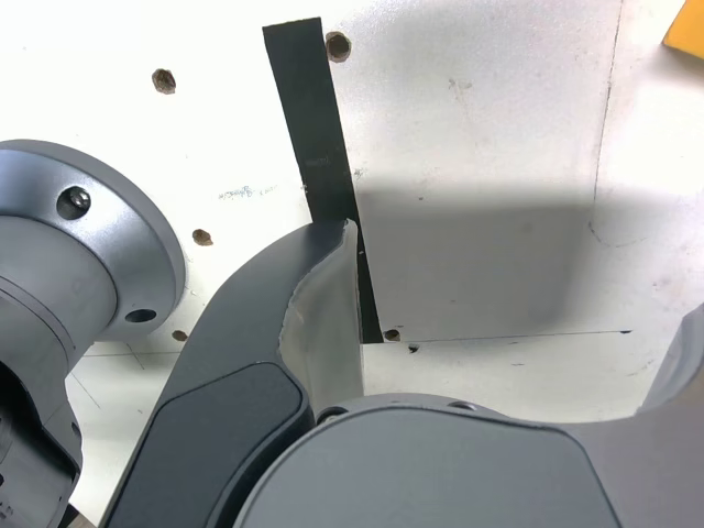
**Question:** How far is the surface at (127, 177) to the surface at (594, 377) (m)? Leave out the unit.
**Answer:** 0.247

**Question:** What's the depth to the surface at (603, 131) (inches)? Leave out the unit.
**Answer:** 5.9

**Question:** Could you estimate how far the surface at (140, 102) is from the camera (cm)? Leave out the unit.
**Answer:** 15.9

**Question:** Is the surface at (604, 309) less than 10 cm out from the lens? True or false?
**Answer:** false

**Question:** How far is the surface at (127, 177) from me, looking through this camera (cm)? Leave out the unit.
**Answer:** 17.8

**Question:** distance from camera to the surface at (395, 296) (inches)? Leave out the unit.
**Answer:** 8.0

